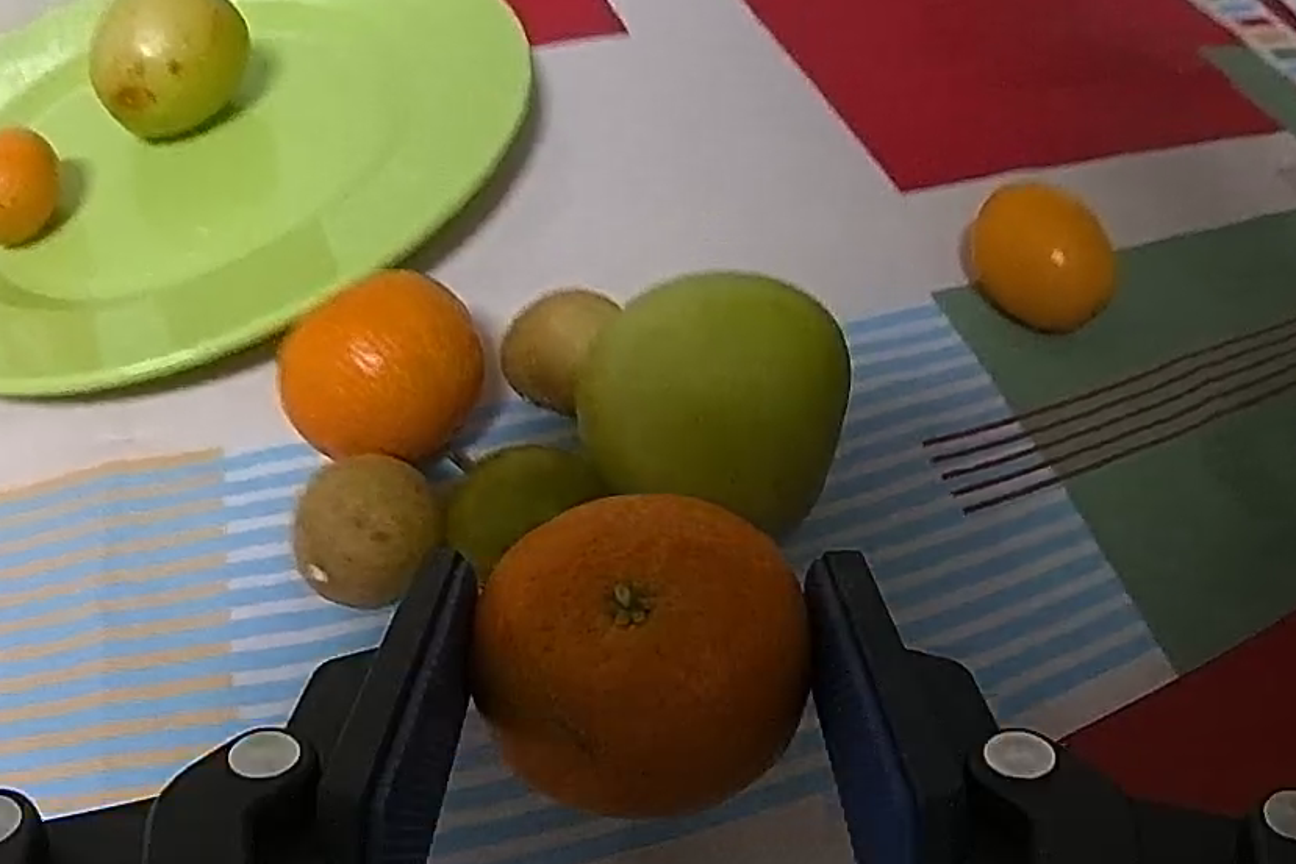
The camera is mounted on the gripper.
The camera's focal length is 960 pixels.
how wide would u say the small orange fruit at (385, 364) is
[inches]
Approx. 1.5 in.
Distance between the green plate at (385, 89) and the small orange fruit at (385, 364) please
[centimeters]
Approx. 13.5 cm.
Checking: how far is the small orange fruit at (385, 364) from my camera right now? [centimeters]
Approx. 16.8 cm.
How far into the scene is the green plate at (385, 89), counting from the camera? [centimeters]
Approx. 27.4 cm.
